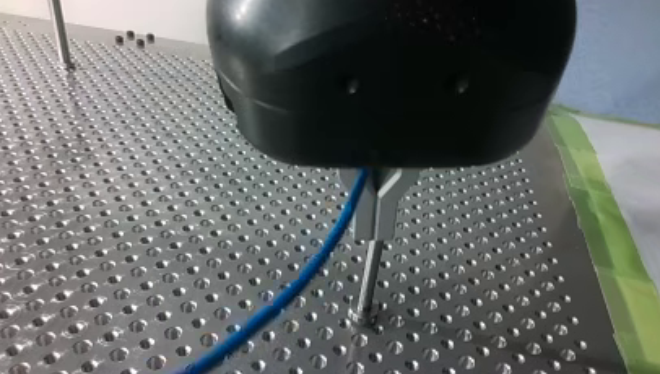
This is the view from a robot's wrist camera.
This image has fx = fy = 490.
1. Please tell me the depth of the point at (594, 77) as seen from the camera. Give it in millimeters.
about 705 mm
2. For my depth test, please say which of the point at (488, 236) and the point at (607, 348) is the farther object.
the point at (488, 236)
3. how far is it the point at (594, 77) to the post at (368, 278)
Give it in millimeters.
about 594 mm
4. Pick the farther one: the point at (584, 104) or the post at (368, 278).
the point at (584, 104)
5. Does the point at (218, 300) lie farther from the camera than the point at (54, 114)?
no
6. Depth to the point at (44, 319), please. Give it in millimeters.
about 269 mm
